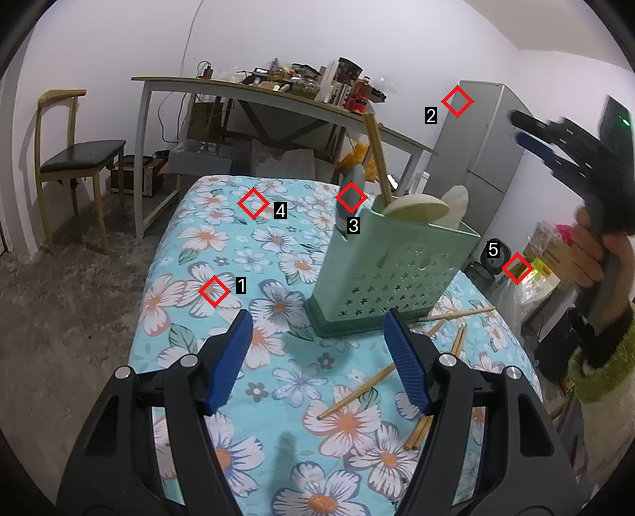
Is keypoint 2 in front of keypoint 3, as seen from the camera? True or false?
False
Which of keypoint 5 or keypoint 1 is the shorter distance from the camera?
Keypoint 1
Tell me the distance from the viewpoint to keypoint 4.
17.2 inches
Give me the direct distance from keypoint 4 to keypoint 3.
11.0 inches
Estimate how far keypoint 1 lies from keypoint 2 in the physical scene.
102.2 inches
